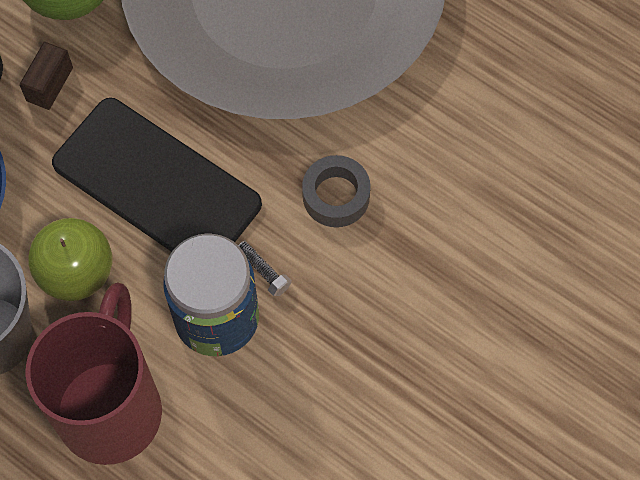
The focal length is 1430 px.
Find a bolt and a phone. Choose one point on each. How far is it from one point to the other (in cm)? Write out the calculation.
Bolt: pixel (266, 270), depth: about 104.8 cm
Phone: pixel (153, 178), depth: about 108.0 cm
Difference in the image plane: about 11.0 cm
Depth difference = 108.0 - 104.8 = 3.2 cm
Straight-line distance = sqrt(difference in the image plane^2 + depth difference^2) = sqrt(11.0^2 + 3.2^2) = 11.5 cm
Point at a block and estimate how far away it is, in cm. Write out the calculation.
Pixel: (46, 75)
Edge pixels: (31, 102), (61, 48)
Size in the image = sqrt((61 - 31)^2 + (102 - 48)^2) = 62 px
Actual size: about 4.8 cm
Distance from the camera = focal length * actual size / size in the image = 1430 * 4.8 / 62 = 110.7 cm
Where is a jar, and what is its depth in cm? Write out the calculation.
Pixel: (211, 294)
Edge pixels: (169, 308), (254, 281)
Size in the image = sqrt((254 - 169)^2 + (308 - 281)^2) = 89 px
Actual size: about 6.0 cm
Distance from the camera = focal length * actual size / size in the image = 1430 * 6.0 / 89 = 96.4 cm
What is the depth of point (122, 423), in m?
0.930
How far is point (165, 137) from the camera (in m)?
1.093
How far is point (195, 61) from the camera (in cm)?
111.2
